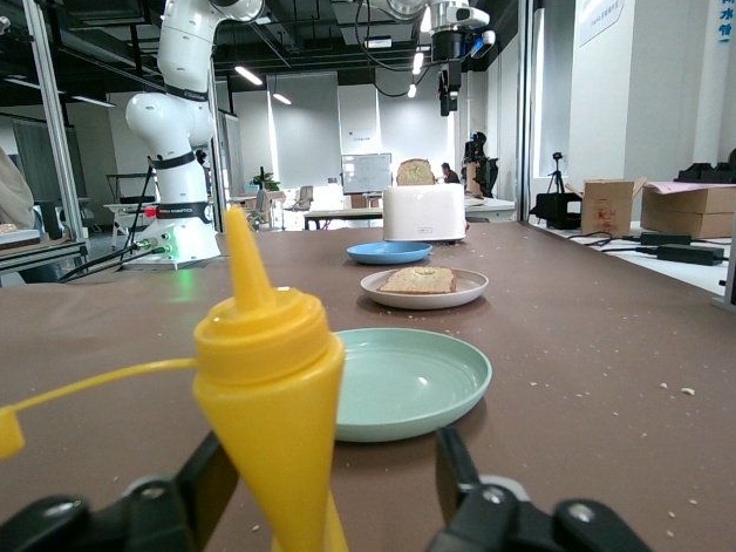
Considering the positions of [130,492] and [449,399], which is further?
[449,399]

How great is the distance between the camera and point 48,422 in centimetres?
37.1

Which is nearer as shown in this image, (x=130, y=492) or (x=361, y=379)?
(x=130, y=492)

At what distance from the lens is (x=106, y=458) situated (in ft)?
1.039

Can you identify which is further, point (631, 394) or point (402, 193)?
point (402, 193)

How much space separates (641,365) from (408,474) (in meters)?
0.277

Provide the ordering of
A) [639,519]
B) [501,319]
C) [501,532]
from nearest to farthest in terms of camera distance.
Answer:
[501,532]
[639,519]
[501,319]

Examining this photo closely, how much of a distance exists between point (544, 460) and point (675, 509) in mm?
72

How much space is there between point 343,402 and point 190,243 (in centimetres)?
85.4

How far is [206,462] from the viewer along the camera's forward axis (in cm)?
12.8

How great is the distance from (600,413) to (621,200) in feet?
3.679

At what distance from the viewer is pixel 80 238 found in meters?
1.937

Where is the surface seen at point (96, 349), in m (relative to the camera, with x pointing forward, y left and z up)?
(0.538, 0.324, -0.088)

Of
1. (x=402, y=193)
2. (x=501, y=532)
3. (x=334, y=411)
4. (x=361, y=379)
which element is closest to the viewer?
(x=501, y=532)

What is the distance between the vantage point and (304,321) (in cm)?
12.4

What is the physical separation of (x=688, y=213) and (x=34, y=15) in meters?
2.281

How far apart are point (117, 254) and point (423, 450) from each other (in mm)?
951

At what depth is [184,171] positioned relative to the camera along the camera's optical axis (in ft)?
3.556

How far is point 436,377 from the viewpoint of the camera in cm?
40.6

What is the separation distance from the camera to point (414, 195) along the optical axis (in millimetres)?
1220

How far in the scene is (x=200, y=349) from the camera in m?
0.125

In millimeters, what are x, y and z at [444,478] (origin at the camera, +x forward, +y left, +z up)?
(131, -22, -59)

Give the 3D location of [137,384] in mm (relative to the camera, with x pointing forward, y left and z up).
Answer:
(436, 223, -106)
